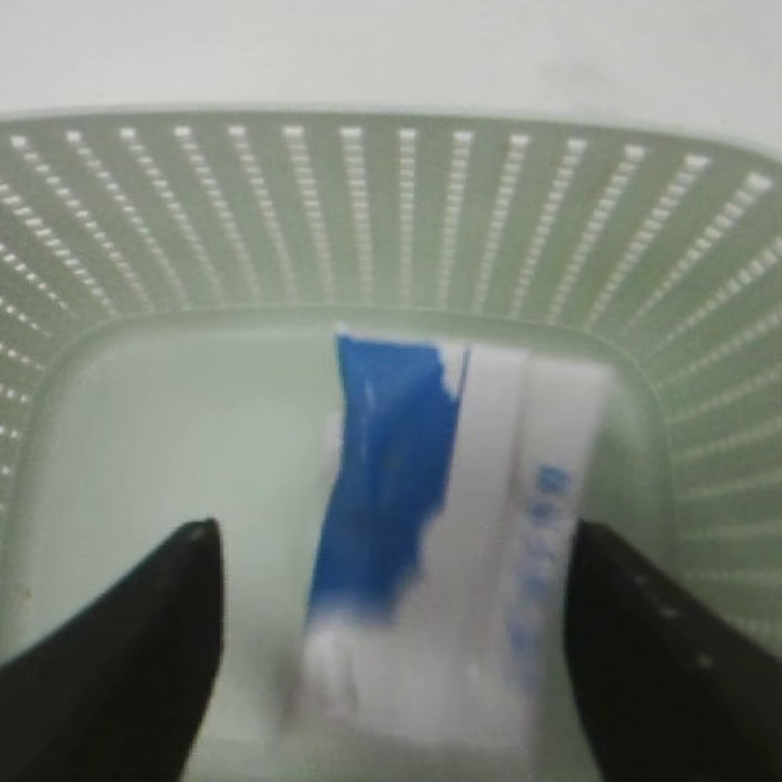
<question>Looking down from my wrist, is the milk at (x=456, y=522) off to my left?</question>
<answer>No.</answer>
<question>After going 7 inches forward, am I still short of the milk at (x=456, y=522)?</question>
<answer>No.</answer>
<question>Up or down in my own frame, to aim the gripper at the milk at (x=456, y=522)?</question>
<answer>Down.</answer>
